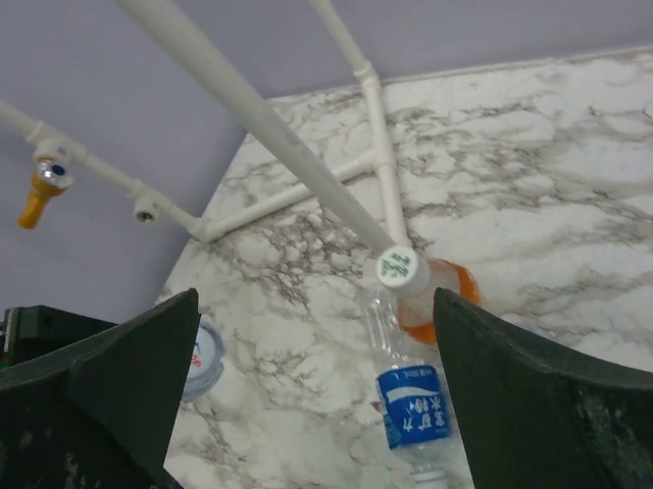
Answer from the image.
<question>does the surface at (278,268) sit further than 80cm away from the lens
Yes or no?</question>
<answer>No</answer>
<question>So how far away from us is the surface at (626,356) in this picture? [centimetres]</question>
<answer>The camera is 35cm from the surface at (626,356).</answer>
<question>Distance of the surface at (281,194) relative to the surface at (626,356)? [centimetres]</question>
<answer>It comes to 51cm.</answer>
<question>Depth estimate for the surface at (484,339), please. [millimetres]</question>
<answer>Around 97mm.</answer>
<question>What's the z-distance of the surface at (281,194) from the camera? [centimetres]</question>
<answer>I'd say 67cm.</answer>
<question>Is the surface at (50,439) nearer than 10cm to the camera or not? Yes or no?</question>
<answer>Yes</answer>
